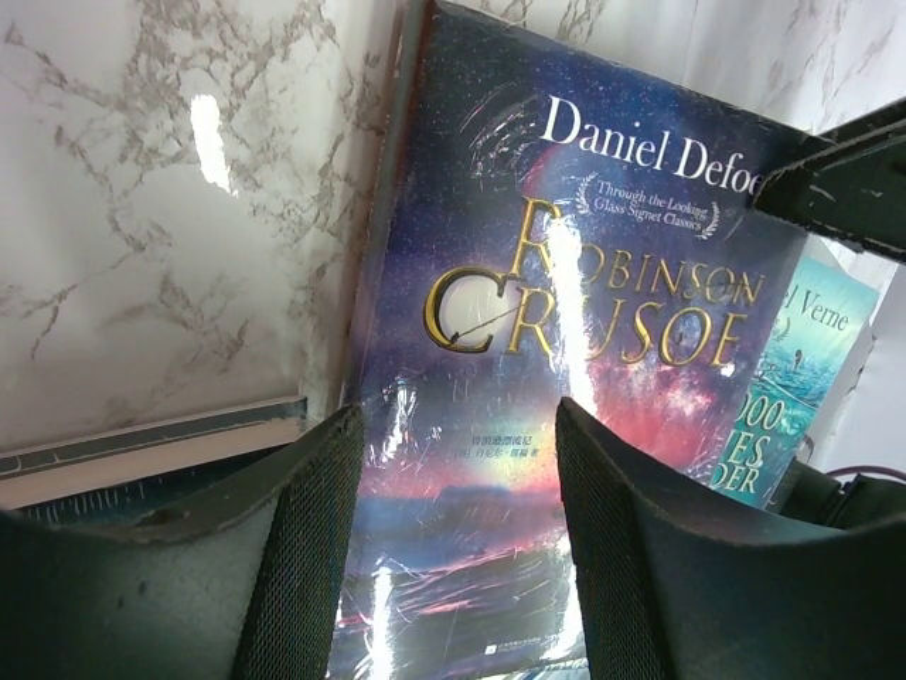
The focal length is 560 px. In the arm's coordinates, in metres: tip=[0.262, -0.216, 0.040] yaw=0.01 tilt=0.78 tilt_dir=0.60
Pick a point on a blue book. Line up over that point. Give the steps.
Blue book: at (826, 310)
Where the gripper would land: (435, 398)
Gap right in the image ≈ 0.186 m
Gap up in the image ≈ -0.014 m, after correcting for the viewing angle (in raw pixels, the point is above the landing spot)
Image right, in the arm's axes = (cos(yaw), sin(yaw)) = (cos(0.01), sin(0.01)) = (1.000, 0.010)
Image up, in the arm's axes = (-sin(yaw), cos(yaw)) = (-0.010, 1.000)
Move = gap right × image right + gap up × image up = 0.186 × (1.000, 0.010) + (-0.014) × (-0.010, 1.000) = (0.186, -0.012) m
Goal = tip + move = (0.262, -0.216) + (0.186, -0.012) = (0.448, -0.228) m
Length of the move = √(0.186² + (-0.012)²) = 0.186 m
Lined up to begin with (within 0.02 m)? 0.186 ≥ 0.02, so no
